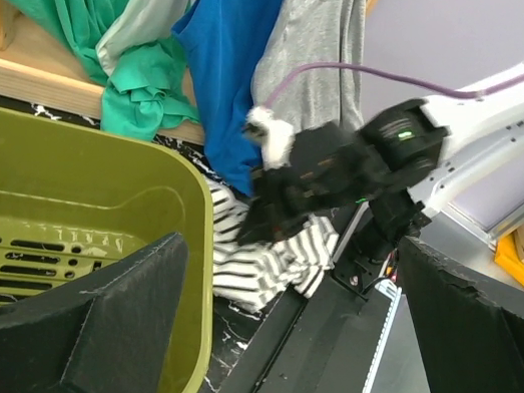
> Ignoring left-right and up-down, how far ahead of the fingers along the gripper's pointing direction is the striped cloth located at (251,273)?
Approximately 17.5cm.
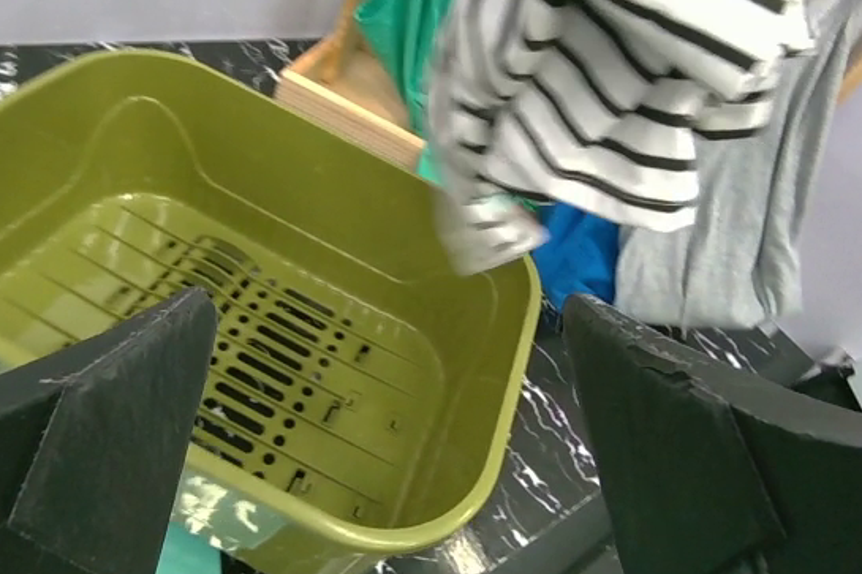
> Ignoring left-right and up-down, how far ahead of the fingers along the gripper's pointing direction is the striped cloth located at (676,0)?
Approximately 10.3cm.
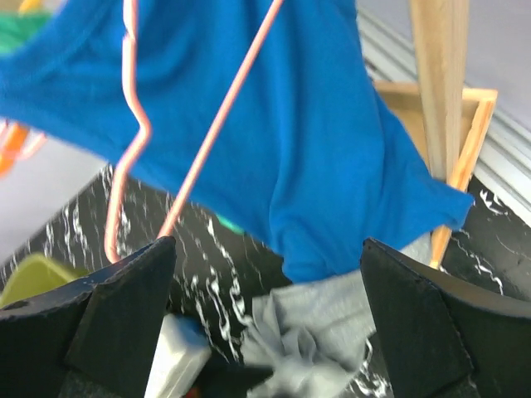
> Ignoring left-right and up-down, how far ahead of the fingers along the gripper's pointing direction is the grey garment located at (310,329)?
Approximately 6.9cm.
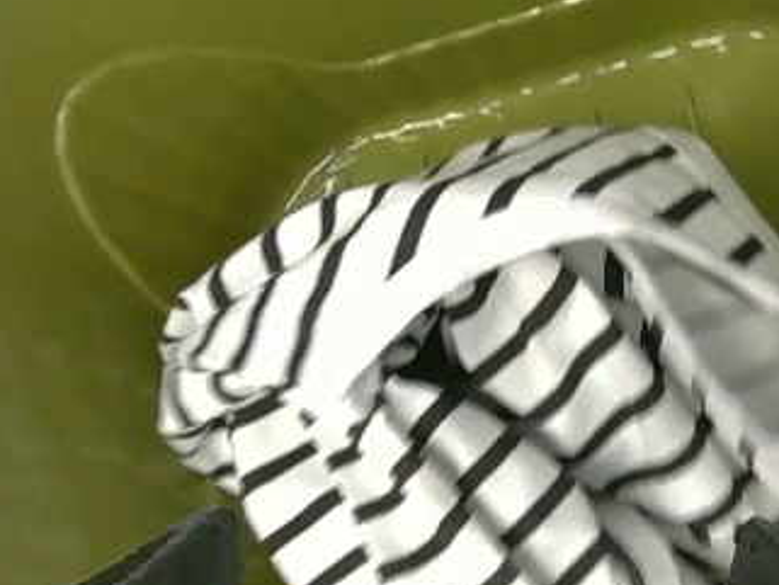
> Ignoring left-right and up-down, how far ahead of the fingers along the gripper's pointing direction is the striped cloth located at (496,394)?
Approximately 8.7cm.
